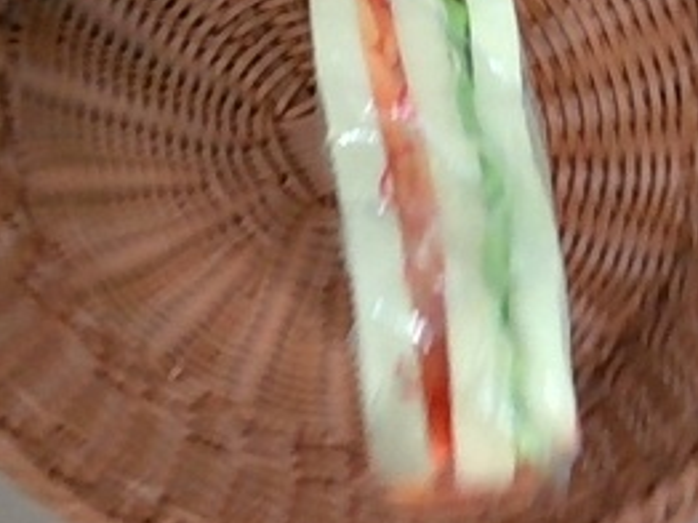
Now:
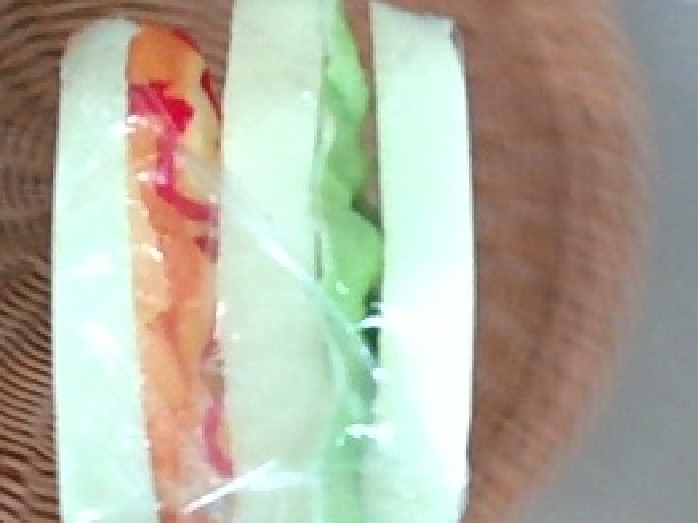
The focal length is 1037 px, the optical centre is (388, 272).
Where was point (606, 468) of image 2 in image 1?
out of view
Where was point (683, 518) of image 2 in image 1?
out of view
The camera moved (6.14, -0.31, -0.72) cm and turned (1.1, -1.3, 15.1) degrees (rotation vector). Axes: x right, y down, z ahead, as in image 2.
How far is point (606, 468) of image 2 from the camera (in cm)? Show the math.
In image 1: out of view, so can't triangulate
Depth ≈ 37.6 cm
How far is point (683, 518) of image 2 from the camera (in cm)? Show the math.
In image 1: out of view, so can't triangulate
Depth ≈ 38.3 cm
